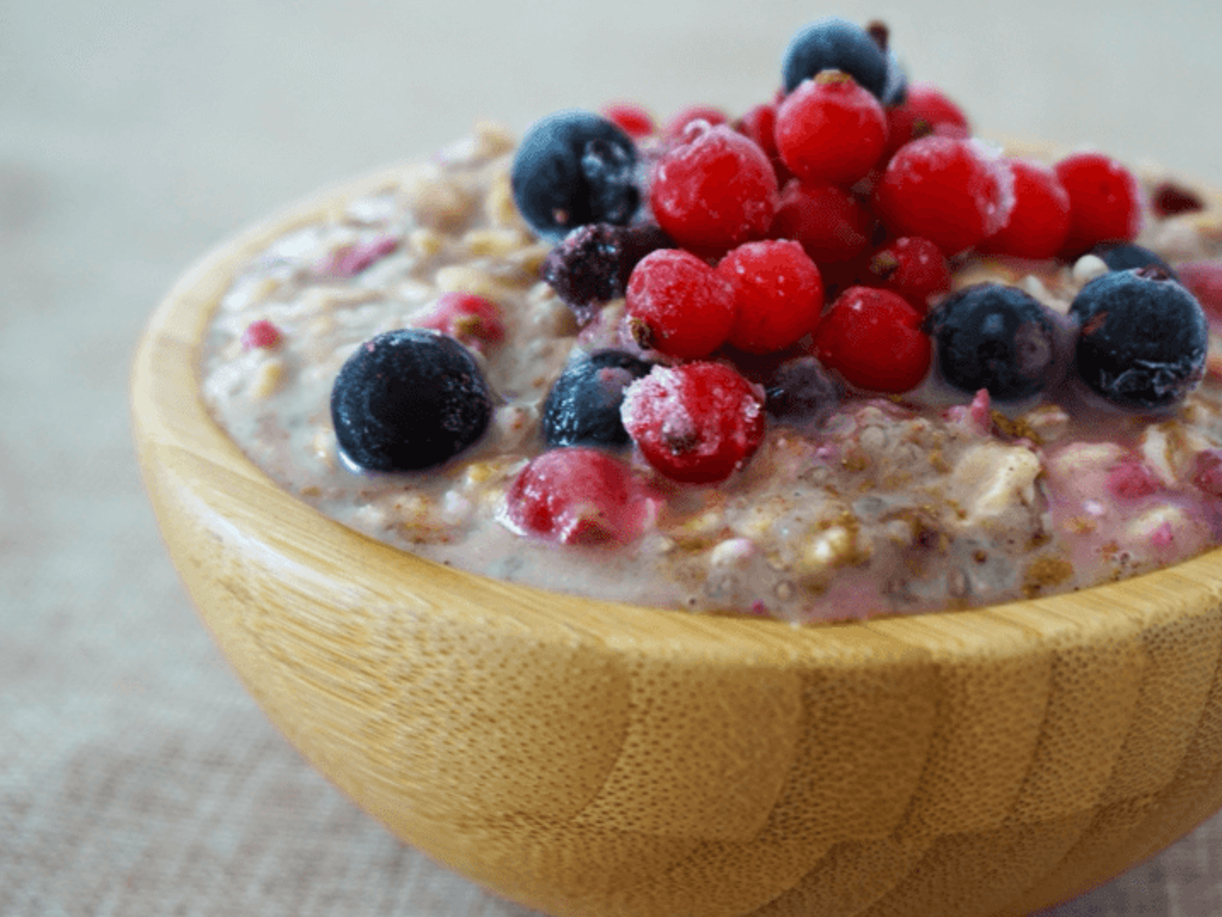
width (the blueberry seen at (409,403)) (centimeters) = 1.3
